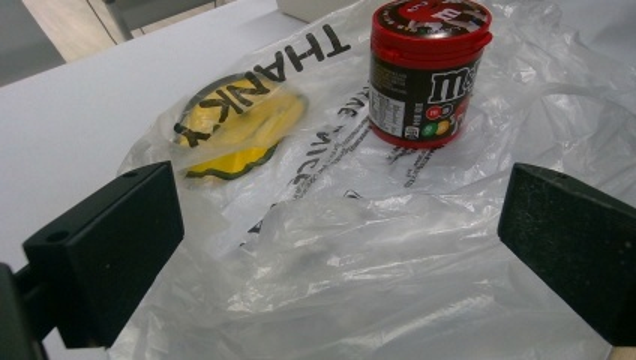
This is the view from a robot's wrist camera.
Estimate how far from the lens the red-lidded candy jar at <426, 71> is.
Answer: 6.9 inches.
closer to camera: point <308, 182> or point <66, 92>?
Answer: Point <308, 182>.
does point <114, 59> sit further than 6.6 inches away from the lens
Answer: Yes.
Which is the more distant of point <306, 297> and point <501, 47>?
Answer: Point <501, 47>.
